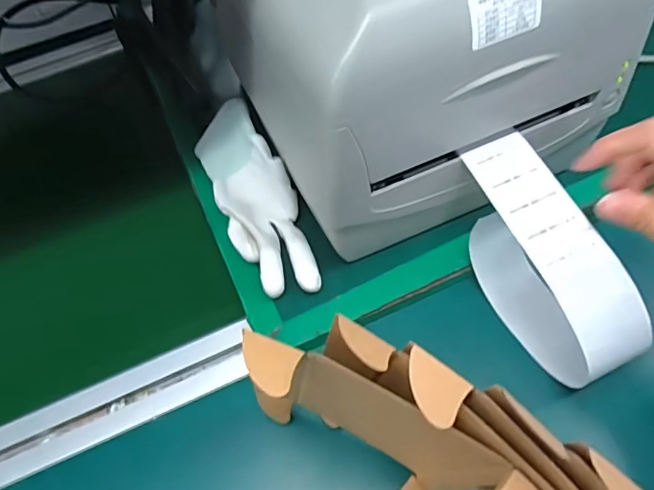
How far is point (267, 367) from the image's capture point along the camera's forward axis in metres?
0.173

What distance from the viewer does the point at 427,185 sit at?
1.043 ft

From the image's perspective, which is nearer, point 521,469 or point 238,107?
point 521,469

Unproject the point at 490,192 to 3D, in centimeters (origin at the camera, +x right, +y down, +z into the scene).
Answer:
(9.6, -3.1, 29.7)

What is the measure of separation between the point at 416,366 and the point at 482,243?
6.80 inches

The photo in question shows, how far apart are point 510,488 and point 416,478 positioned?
12.9cm

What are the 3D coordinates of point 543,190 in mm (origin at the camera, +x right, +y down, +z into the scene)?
(128, -32, 298)

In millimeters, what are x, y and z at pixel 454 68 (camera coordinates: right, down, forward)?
(66, -93, 260)

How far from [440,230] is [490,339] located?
8.4 cm

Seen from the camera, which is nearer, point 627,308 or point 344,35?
point 344,35

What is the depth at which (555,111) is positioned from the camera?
1.069 ft

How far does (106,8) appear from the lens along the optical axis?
51.3cm

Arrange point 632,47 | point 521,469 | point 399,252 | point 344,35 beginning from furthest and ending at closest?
point 399,252 > point 632,47 > point 344,35 > point 521,469

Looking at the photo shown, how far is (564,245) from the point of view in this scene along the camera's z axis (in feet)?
0.933

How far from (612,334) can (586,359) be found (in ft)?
0.065

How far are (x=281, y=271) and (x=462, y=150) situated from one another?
5.63 inches

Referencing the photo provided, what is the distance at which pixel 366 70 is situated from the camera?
23.6 centimetres

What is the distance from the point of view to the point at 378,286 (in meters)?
0.353

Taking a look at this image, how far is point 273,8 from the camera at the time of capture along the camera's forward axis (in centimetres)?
26.2

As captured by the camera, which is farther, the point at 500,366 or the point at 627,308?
the point at 500,366

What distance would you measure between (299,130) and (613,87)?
0.200 metres

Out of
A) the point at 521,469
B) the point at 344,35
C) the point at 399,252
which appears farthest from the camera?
the point at 399,252

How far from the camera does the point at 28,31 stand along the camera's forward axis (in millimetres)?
449
